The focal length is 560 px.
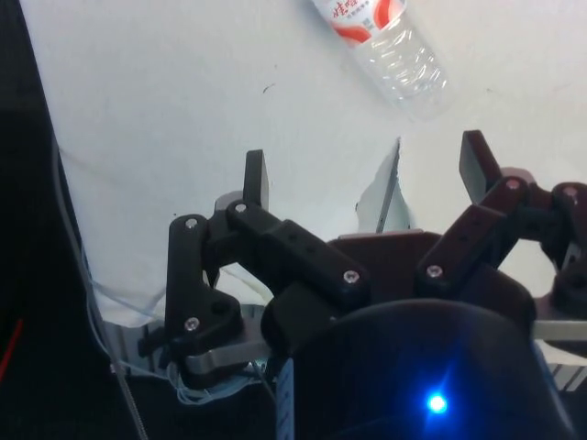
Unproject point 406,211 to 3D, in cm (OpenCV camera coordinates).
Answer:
(13.9, -2.3, 69.6)

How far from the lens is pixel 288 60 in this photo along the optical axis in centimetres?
55.4

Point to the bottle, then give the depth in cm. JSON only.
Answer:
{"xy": [390, 46], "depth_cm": 47.8}

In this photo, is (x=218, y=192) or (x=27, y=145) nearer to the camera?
(x=218, y=192)

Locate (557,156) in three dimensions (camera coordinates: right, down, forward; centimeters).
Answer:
(29.5, -8.3, 63.4)

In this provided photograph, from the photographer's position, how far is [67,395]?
962mm

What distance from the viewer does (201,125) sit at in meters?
0.607

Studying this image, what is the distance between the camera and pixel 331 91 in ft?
1.893

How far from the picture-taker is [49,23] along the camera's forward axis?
53.1 centimetres

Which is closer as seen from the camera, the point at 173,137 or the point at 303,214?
the point at 173,137

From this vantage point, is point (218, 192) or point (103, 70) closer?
point (103, 70)

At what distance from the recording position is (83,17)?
0.527 m

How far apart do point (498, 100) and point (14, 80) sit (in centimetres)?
115.3

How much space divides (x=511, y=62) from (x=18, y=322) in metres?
0.916

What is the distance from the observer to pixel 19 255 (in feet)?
3.603

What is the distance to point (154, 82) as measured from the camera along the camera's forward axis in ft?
1.875

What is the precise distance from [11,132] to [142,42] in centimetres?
88.6

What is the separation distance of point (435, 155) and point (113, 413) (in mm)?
695
